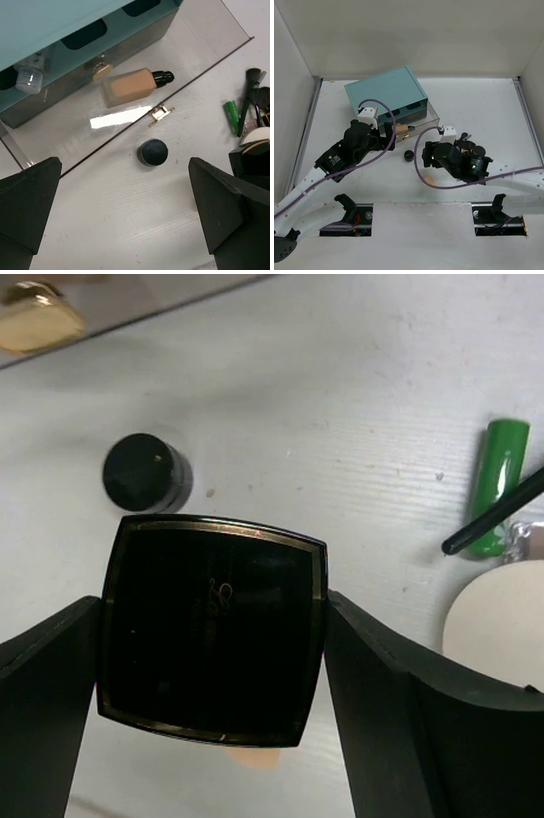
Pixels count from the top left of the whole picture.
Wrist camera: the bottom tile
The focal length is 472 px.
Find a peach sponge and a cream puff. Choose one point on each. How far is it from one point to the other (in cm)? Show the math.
Peach sponge: at (255, 758), depth ≈ 26.8 cm
Cream puff: at (528, 612), depth ≈ 23.4 cm
Offset in the image plane ≈ 16.2 cm
Depth offset = 26.8 - 23.4 = 3.4 cm
Total distance = √(offset in the image plane² + depth offset²) = √(16.2² + 3.4²) = 16.6 cm
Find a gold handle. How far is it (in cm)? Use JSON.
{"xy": [33, 320], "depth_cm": 18.0}
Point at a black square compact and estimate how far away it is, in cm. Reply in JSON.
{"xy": [212, 630], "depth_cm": 12.9}
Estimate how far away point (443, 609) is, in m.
0.25
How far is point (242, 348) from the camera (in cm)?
28.7
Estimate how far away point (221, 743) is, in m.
0.13
